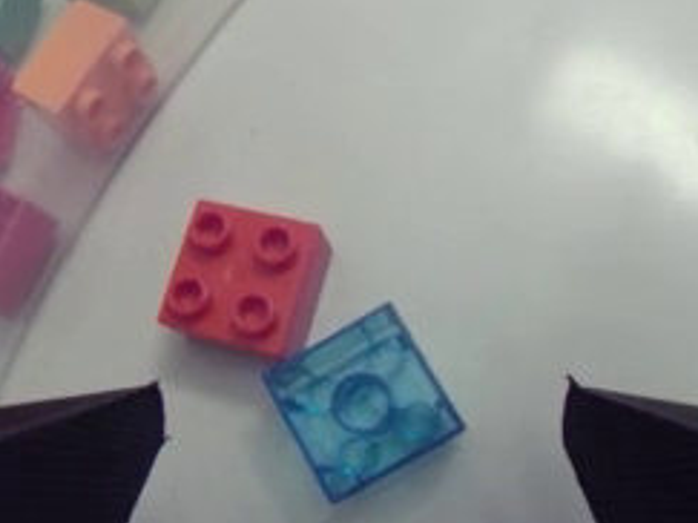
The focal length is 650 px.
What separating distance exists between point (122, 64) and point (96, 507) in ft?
0.385

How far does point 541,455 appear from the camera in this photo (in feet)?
0.470

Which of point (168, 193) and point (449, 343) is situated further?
point (168, 193)

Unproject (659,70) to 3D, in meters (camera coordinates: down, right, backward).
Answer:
(-0.054, 0.089, -0.166)

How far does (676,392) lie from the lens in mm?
142

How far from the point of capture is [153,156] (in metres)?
0.180

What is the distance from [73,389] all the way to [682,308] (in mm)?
160

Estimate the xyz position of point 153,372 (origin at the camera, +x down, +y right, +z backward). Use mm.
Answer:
(29, -51, -162)

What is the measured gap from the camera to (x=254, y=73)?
0.183 m

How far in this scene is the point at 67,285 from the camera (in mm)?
172

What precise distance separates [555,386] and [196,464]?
8.9cm

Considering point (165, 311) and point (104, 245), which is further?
point (104, 245)

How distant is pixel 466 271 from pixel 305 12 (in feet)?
0.305

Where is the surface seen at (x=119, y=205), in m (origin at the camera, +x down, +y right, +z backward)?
(-0.016, -0.065, -0.177)

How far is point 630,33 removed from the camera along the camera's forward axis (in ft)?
0.561

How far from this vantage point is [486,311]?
15.5 cm

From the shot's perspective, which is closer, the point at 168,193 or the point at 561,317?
the point at 561,317

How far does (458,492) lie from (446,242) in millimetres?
61

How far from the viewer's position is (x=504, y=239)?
0.522ft

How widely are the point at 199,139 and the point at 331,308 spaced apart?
63 mm

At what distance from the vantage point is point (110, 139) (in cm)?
16.9
